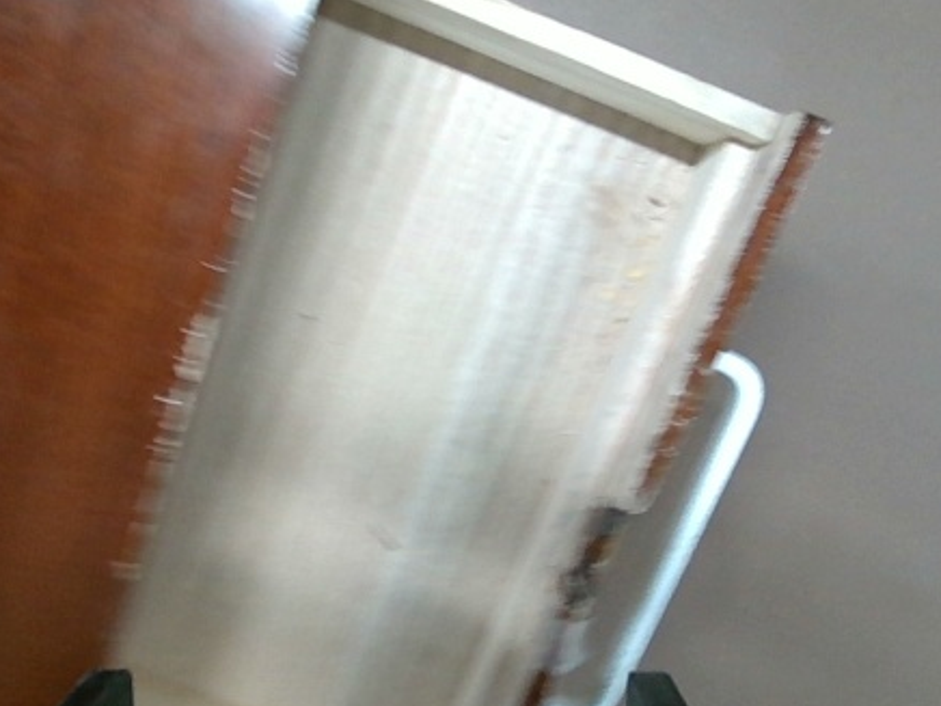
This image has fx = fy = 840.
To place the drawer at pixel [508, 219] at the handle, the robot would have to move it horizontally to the right in the image.
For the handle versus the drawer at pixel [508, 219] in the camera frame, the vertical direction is down.
